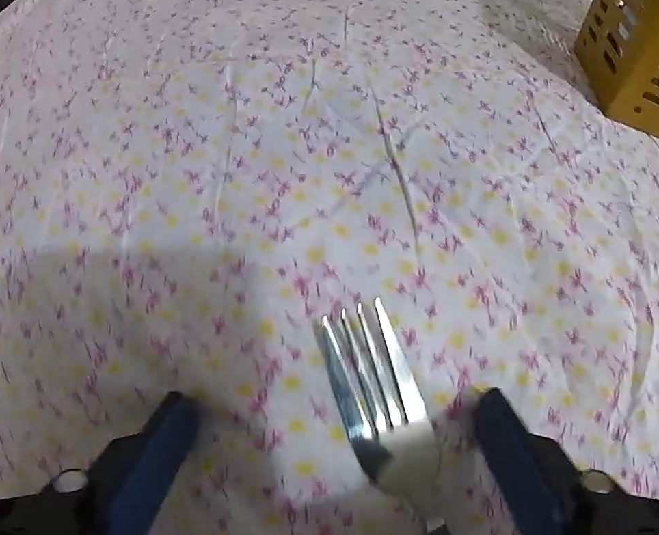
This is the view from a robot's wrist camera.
<question>So how far away from us is the spot at (213, 136) in this picture?
A) 0.158 meters
B) 0.084 meters</question>
<answer>A</answer>
<question>What's the z-distance of the spot at (134, 83) from the camera?
A) 0.087 meters
B) 0.178 meters</question>
<answer>B</answer>
<question>In terms of distance from the camera, does the spot at (266, 264) exceed the spot at (598, 130)?
A) No
B) Yes</question>
<answer>A</answer>
<question>Work out whether the spot at (558, 272) or the spot at (303, 155) is the more distant one.
A) the spot at (303, 155)
B) the spot at (558, 272)</question>
<answer>A</answer>
<question>Between the spot at (558, 272) and the spot at (598, 130), what's the distance?
A) 0.095 meters
B) 0.046 meters</question>
<answer>A</answer>
<question>How far into the scene is the spot at (539, 257), counting from the camera?
A) 0.057 meters
B) 0.088 meters
C) 0.135 meters</question>
<answer>C</answer>
<question>Say how far the spot at (213, 136) is from the spot at (303, 155).
A) 0.038 meters
B) 0.082 meters
C) 0.120 meters
D) 0.056 meters</question>
<answer>A</answer>
